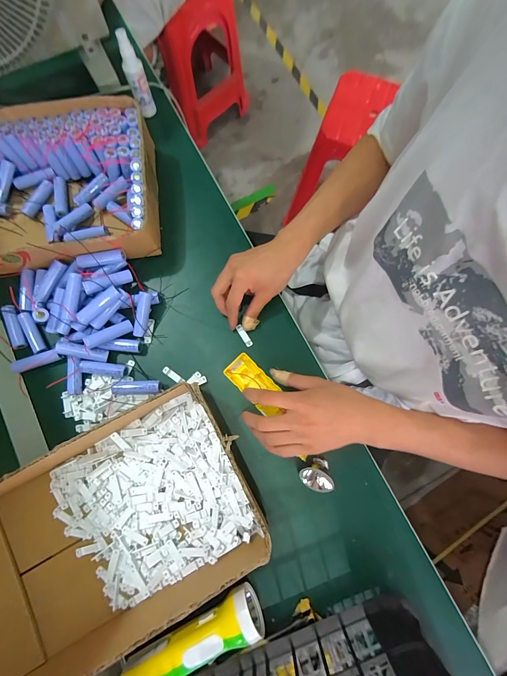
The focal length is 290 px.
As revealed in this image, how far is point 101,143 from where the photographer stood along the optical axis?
1.368 ft

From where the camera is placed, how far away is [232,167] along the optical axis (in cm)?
138.4

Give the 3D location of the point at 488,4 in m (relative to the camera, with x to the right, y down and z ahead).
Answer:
(0.169, -0.240, 0.209)

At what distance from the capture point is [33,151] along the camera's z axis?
0.440 m

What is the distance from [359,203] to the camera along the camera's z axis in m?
0.438

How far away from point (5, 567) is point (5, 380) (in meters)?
0.242

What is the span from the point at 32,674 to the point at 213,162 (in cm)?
160.1

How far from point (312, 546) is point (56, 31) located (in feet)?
2.784

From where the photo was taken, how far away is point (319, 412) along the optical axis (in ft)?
1.078

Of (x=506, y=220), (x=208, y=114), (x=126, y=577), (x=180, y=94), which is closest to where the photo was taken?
(x=506, y=220)

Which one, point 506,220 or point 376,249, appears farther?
point 376,249

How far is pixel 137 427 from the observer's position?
15.46 inches

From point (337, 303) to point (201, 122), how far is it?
1345mm

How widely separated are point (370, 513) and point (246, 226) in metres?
1.210

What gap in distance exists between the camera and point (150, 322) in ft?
1.442

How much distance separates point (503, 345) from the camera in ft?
0.800

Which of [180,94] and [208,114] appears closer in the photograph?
[180,94]

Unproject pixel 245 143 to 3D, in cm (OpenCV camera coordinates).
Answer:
(-3.6, -94.2, 141.0)

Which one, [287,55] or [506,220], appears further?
[287,55]

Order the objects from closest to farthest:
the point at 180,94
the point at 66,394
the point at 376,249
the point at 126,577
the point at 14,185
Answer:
the point at 376,249
the point at 126,577
the point at 66,394
the point at 14,185
the point at 180,94

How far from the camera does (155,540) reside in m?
0.374

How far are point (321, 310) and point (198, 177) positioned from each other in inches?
12.55

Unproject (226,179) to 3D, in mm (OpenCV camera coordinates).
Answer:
(-128, -749, 1371)
